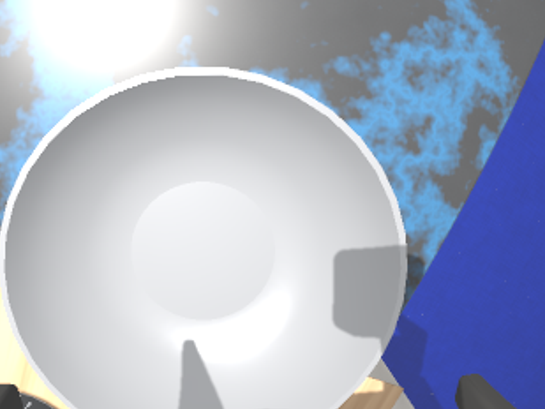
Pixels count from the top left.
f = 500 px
Input: Along the viewing direction, how far away is the point at x=71, y=371? Reply in plain English.
Output: The point at x=71, y=371 lies at roughly 0.208 m from the camera.
Input: Estimate the camera's range to the bowl near x=201, y=261. Reply in plain English.
Output: The camera sees the bowl near x=201, y=261 at a depth of 0.242 m.
Input: Work out how far the point at x=538, y=159 is from the camera's viewpoint. Reply in plain English.
Output: The point at x=538, y=159 is at a depth of 1.048 m.
Input: Distance of the point at x=48, y=305 relative to the bowl near x=201, y=261? Reply in plain English.
Output: A straight line from the bowl near x=201, y=261 to the point at x=48, y=305 would be 0.077 m long.
Input: Of the point at x=473, y=178 and the point at x=530, y=284, which sits deeper in the scene? Reply in plain English.
Output: In terms of distance to the camera, between the point at x=473, y=178 and the point at x=530, y=284 the larger belongs to the point at x=530, y=284.
Input: How far off is the point at x=161, y=46 from whoever took this picture? Reply in plain English.
Output: From the viewpoint of this photo, the point at x=161, y=46 is 0.225 m away.
Input: For the point at x=447, y=148 and the point at x=48, y=305, whose distance to the camera is larger? Reply in plain English.
Output: Given the point at x=447, y=148 and the point at x=48, y=305, the farther one from the lens is the point at x=447, y=148.
